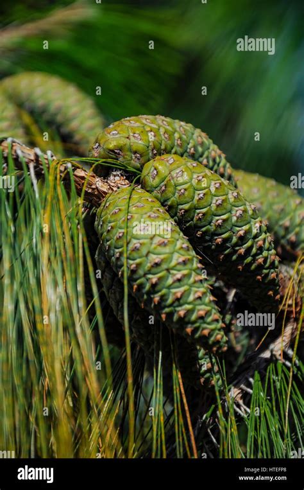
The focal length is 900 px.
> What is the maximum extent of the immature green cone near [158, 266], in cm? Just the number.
11.0
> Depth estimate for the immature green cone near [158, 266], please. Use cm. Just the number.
52.6
